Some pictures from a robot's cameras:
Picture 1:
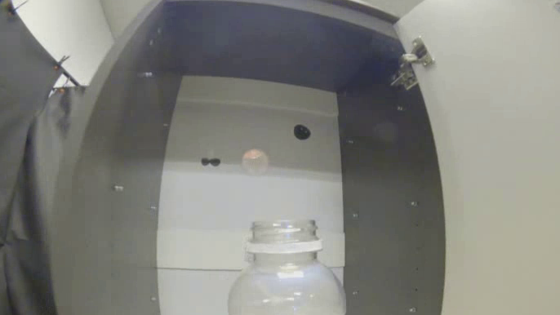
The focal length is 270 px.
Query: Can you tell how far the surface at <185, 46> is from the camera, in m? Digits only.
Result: 0.435
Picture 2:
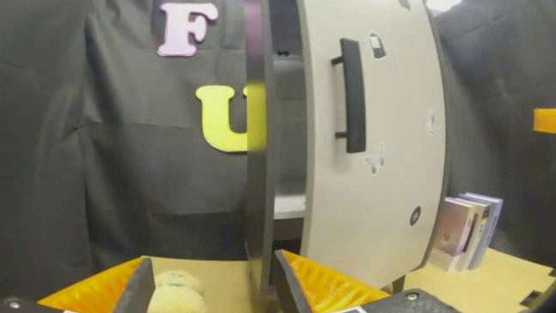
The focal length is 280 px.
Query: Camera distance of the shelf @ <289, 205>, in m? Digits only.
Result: 0.487
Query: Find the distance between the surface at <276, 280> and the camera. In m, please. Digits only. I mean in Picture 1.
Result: 0.102
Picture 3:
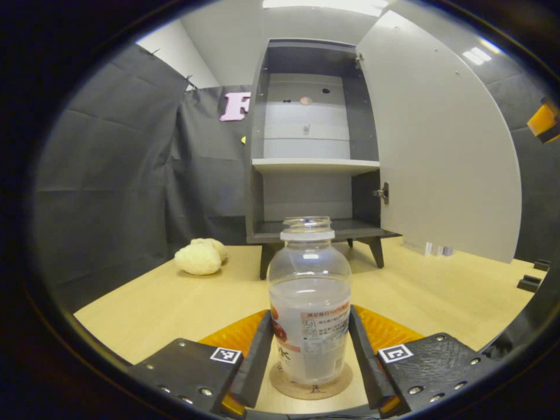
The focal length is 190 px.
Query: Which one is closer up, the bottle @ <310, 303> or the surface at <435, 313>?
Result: bottle @ <310, 303>
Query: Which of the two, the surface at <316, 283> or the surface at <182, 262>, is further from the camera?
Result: surface at <182, 262>
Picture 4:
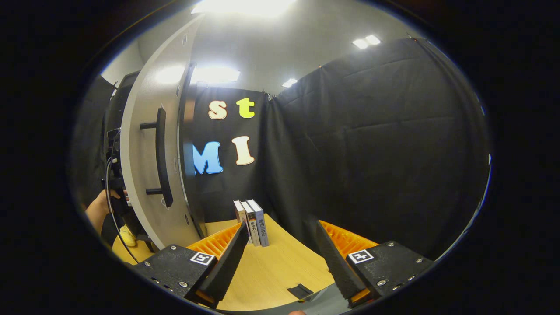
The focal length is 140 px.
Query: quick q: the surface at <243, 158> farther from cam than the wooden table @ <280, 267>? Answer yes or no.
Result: yes
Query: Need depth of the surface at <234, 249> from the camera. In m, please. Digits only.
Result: 0.095
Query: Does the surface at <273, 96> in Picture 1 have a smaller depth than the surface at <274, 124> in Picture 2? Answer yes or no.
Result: no
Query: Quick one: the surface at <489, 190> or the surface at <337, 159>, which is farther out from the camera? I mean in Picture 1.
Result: surface at <337, 159>
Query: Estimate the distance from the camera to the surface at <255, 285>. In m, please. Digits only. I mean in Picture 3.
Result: 0.454
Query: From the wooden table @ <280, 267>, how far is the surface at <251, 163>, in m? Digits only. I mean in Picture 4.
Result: 0.946
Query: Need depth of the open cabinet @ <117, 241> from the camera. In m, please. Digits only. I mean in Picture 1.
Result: 0.222
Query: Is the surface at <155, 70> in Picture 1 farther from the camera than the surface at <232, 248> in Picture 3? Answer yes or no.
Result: no
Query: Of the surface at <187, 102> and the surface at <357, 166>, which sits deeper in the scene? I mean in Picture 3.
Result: surface at <187, 102>
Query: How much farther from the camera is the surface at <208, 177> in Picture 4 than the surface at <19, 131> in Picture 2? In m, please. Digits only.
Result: 0.433
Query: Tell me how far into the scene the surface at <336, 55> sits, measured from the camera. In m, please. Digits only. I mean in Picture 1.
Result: 0.466
